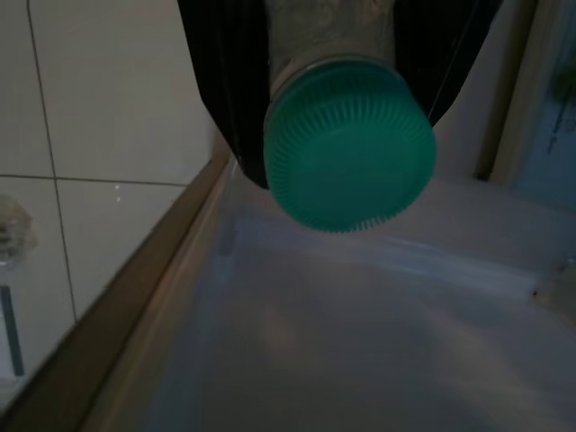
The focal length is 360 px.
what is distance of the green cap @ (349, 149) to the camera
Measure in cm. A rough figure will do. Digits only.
6
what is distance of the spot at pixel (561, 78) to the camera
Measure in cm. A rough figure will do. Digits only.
55
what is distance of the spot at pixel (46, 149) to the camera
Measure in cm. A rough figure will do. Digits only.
64
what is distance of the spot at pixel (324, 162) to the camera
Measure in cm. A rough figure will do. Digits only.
6
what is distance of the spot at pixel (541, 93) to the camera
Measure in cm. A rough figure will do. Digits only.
58
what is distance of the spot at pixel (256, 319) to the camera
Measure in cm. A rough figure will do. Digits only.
26
